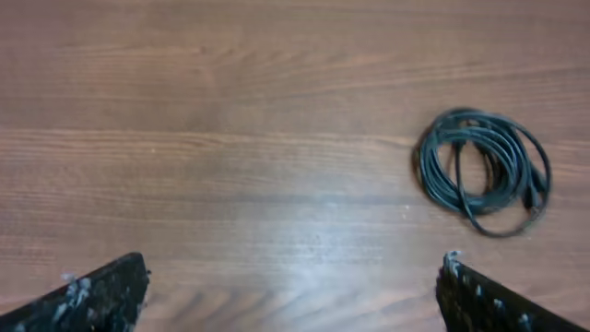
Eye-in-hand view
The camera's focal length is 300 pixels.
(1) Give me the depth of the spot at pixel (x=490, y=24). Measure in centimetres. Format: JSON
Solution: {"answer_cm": 43.3}
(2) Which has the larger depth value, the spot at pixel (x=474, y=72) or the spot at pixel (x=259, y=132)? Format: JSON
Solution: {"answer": "spot at pixel (x=474, y=72)"}
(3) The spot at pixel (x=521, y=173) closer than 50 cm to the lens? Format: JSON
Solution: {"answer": true}
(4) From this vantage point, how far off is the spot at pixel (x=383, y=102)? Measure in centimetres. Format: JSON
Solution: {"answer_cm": 36.2}
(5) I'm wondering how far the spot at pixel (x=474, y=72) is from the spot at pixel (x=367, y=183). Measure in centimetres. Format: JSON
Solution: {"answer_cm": 22.7}
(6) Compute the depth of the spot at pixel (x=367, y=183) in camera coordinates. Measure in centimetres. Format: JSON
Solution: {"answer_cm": 31.8}
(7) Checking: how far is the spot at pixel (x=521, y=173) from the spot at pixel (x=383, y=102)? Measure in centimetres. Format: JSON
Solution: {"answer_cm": 16.6}
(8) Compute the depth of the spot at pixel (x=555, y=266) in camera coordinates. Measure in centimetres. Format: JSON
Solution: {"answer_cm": 29.7}
